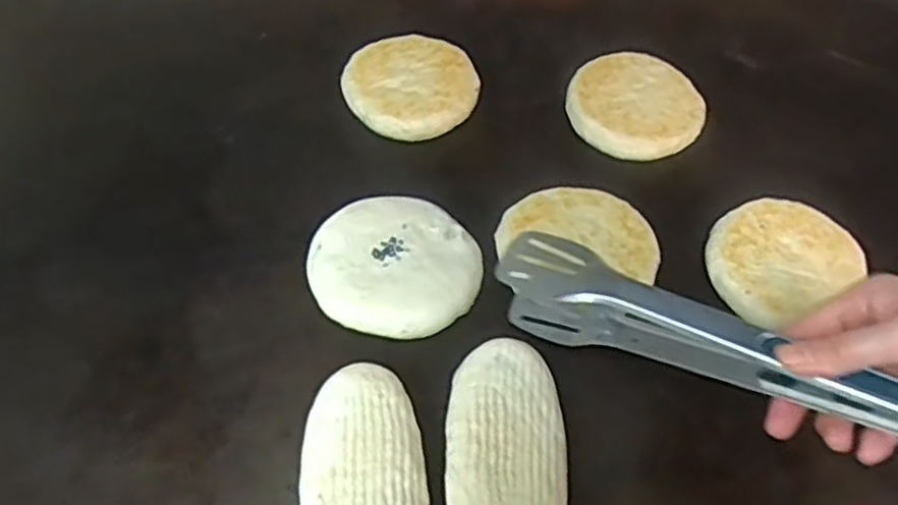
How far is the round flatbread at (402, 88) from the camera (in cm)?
60.6
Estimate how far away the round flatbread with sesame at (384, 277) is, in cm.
51.2
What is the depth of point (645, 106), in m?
0.611
